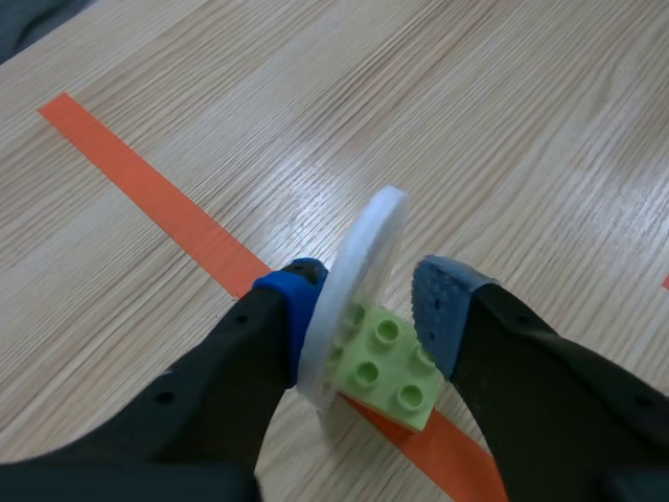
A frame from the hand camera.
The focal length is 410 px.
Prompt: At what distance from the camera does point (x=595, y=56) appear?
Response: 22.1 cm

Prompt: I'd like the distance from the camera to point (x=548, y=266).
Response: 17.1 cm

Prompt: Tell me the distance between the camera and point (x=128, y=460).
Response: 5.5 cm

Prompt: Please identify which of the green brick at (x=390, y=367) and point (x=292, y=312) is nearest the camera.
Response: point (x=292, y=312)

Prompt: how far away is point (x=273, y=123) from the camera in this shot
Response: 22.2 cm

Prompt: Estimate how far from the lens point (x=303, y=130) is.
Response: 21.8 cm

Prompt: Looking at this photo, what's the depth of point (x=326, y=259)?
Response: 18.3 cm

Prompt: Please give distance of point (x=548, y=266) from the green brick at (x=390, y=367).
Response: 8.5 cm

